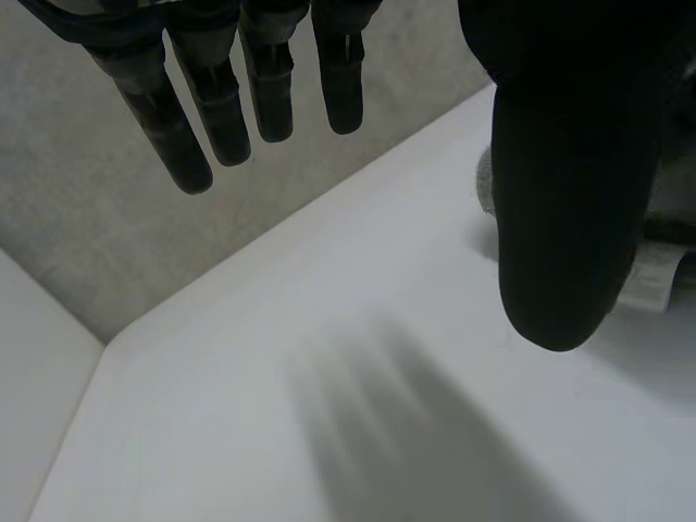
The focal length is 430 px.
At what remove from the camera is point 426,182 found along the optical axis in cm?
51.5

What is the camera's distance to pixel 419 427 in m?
0.227

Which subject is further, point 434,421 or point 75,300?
point 75,300

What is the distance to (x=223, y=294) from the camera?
0.566 m

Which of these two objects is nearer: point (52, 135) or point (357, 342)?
point (357, 342)

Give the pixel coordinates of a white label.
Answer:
(658, 277)

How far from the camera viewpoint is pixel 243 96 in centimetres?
63.9

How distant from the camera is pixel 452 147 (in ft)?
1.872

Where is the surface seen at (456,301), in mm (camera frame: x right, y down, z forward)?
(75, 26, 298)

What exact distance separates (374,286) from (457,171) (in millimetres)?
202

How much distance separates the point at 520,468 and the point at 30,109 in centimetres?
70.3

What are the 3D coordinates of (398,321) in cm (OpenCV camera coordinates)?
(3.6, 4.2, 31.4)

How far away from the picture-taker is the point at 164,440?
347 mm

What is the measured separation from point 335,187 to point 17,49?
1.522 feet

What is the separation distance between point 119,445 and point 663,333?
0.420 m

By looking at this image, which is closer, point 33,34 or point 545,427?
point 545,427

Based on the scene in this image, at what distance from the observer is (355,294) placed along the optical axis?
1.250 ft

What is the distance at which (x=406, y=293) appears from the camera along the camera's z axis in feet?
1.115
